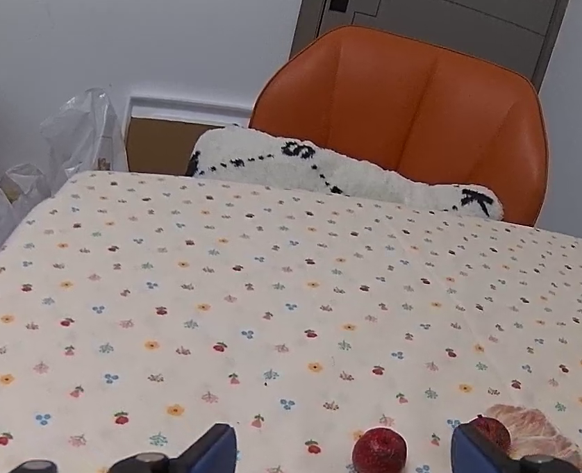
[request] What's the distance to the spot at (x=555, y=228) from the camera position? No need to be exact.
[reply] 149 cm
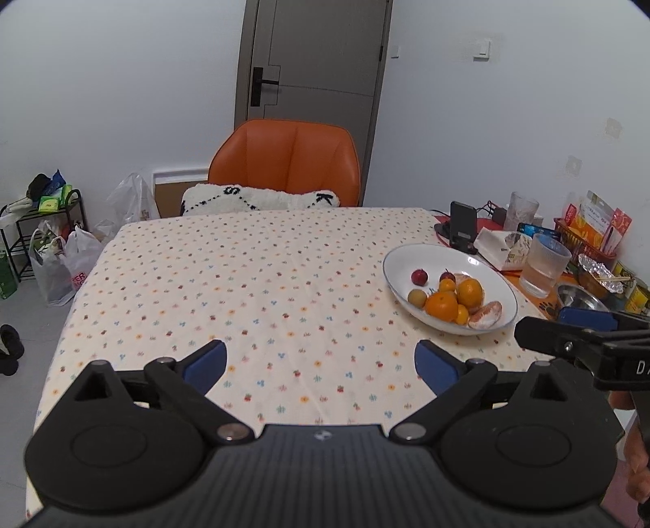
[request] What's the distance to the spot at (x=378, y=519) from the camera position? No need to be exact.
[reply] 4 cm
